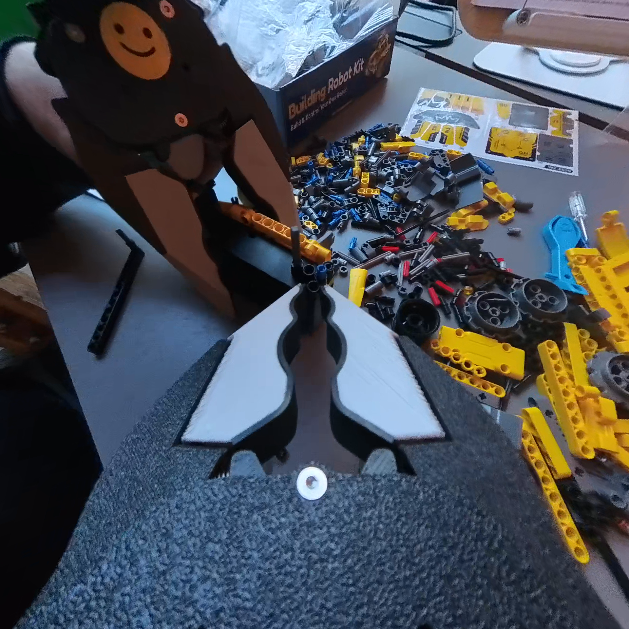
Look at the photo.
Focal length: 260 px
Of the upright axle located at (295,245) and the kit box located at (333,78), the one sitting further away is the kit box.
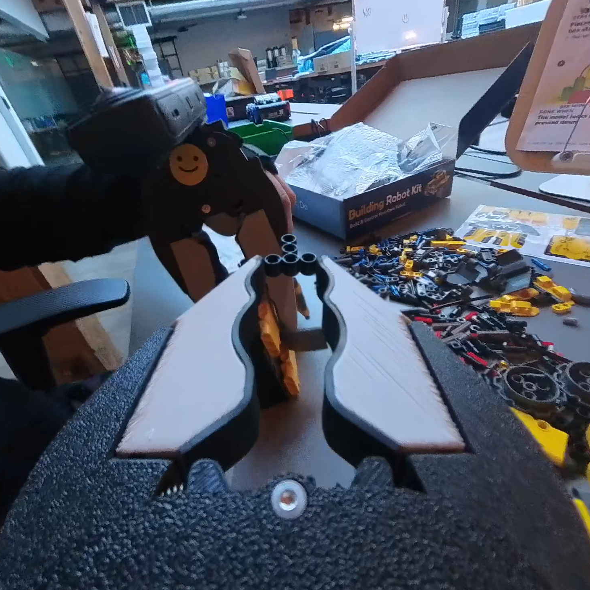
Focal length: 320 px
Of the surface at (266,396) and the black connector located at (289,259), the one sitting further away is the surface at (266,396).
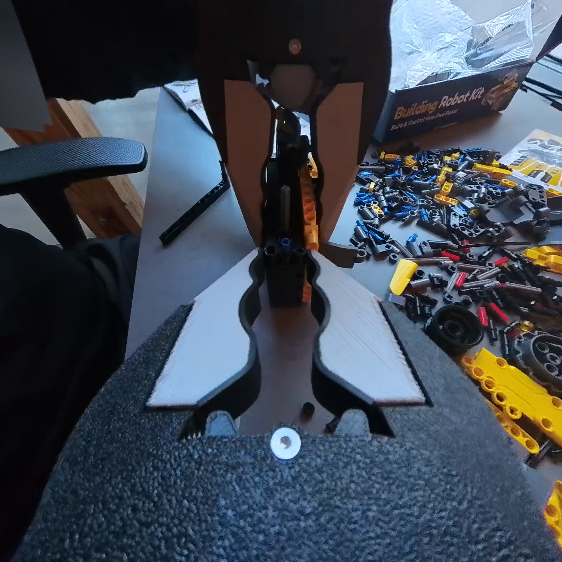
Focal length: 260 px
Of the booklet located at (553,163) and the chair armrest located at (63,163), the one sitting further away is the chair armrest.
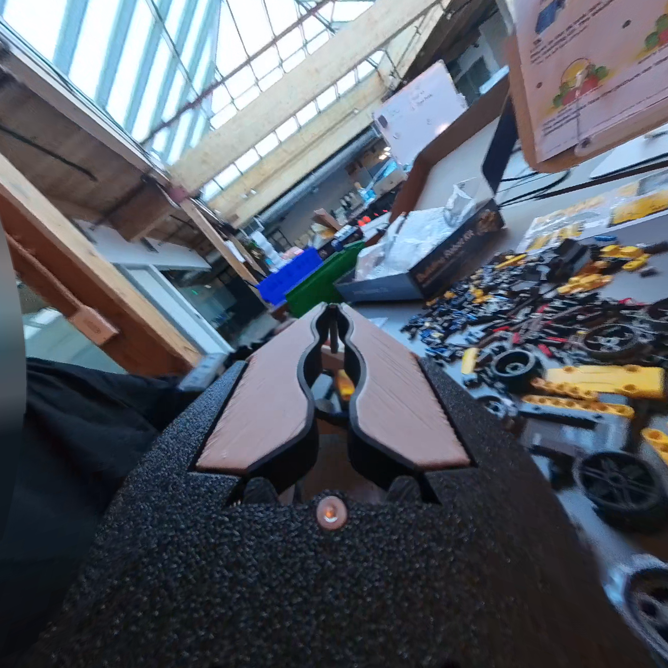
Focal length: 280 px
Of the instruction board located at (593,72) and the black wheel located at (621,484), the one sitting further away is the instruction board.
